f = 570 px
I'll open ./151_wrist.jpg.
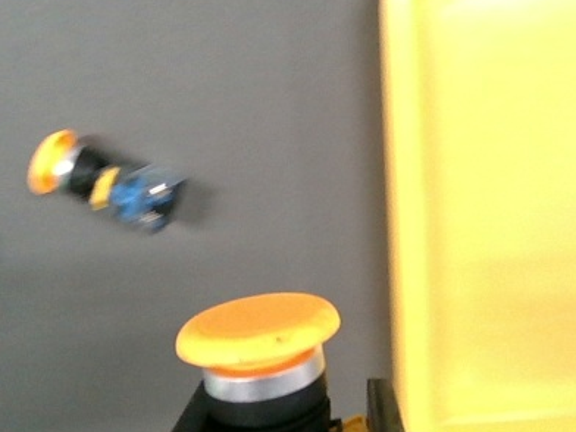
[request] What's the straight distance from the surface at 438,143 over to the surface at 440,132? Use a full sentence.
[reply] The real-world distance between the surface at 438,143 and the surface at 440,132 is approximately 0.6cm.
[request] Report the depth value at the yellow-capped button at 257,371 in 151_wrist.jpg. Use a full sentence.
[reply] Along the camera's viewing axis, the yellow-capped button at 257,371 in 151_wrist.jpg is 12.6cm out.
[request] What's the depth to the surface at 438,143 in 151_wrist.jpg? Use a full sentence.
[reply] Along the camera's viewing axis, the surface at 438,143 in 151_wrist.jpg is 34.5cm out.
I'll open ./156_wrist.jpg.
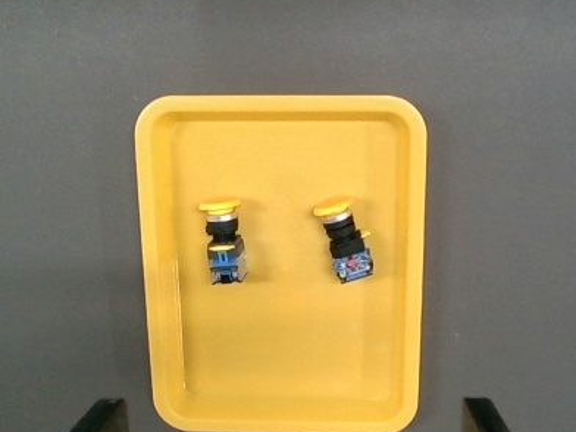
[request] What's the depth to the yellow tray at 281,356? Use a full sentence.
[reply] The camera is separated from the yellow tray at 281,356 by 58.7cm.
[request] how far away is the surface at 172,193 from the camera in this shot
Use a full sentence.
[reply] The distance between the lens and the surface at 172,193 is 56.4cm.
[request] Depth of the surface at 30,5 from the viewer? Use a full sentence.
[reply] The surface at 30,5 appears at a camera distance of 54.6cm.
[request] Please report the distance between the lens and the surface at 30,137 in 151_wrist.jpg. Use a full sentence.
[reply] Along the camera's viewing axis, the surface at 30,137 in 151_wrist.jpg is 35.9cm out.
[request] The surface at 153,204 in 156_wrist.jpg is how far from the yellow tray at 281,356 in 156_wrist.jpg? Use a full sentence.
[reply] The straight-line distance between the yellow tray at 281,356 in 156_wrist.jpg and the surface at 153,204 in 156_wrist.jpg is 20.1cm.
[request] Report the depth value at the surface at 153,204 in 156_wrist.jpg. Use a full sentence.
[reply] The scene depth at the surface at 153,204 in 156_wrist.jpg is 54.1cm.
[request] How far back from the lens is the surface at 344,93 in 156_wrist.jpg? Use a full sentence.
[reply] Relative to the camera, the surface at 344,93 in 156_wrist.jpg sits at a depth of 52.9cm.
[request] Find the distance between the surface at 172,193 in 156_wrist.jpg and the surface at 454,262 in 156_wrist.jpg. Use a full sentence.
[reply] The direct distance between the surface at 172,193 in 156_wrist.jpg and the surface at 454,262 in 156_wrist.jpg works out to 28.4cm.
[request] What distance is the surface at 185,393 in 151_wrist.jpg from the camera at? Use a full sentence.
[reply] From the lens, the surface at 185,393 in 151_wrist.jpg is about 39.4cm away.
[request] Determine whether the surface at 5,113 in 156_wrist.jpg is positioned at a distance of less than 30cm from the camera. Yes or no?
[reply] no
